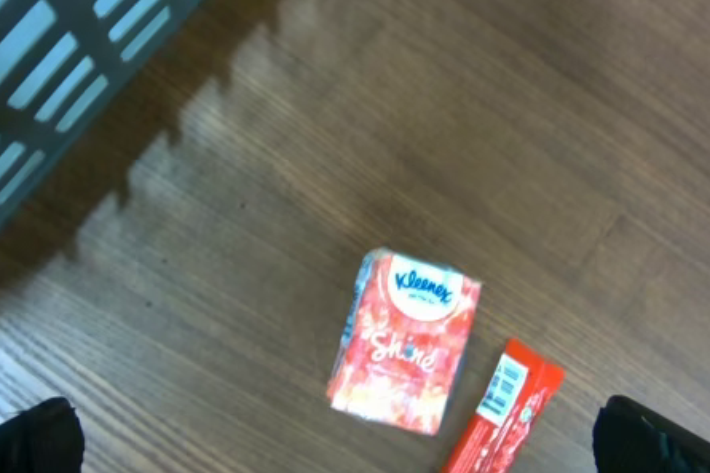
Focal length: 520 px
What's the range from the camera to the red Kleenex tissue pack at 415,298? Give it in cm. 23.6 cm
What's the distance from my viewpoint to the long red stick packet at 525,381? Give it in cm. 27.0 cm
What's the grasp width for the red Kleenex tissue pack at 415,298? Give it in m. 0.054 m
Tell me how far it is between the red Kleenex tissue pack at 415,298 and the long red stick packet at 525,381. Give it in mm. 86 mm
